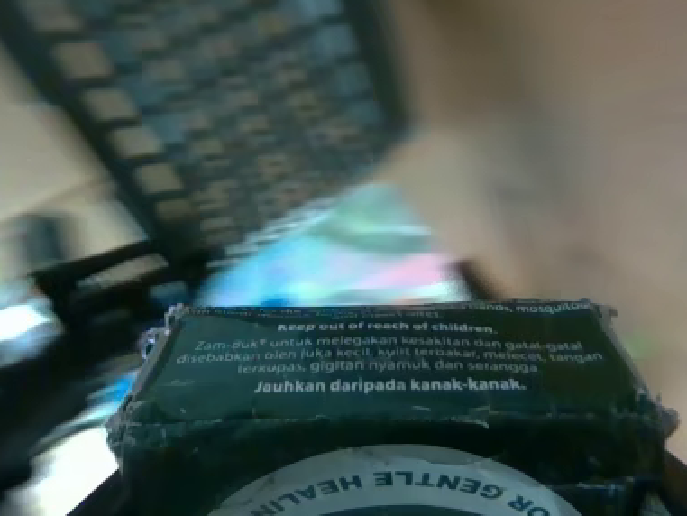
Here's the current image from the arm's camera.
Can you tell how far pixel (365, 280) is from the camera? 113.4 cm.
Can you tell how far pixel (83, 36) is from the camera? 41.5 cm.
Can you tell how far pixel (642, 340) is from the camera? 33.5 cm.
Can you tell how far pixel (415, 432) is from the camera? 6.1 cm.
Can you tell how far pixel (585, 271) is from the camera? 36.7 cm.
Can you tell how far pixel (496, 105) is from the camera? 37.1 cm.
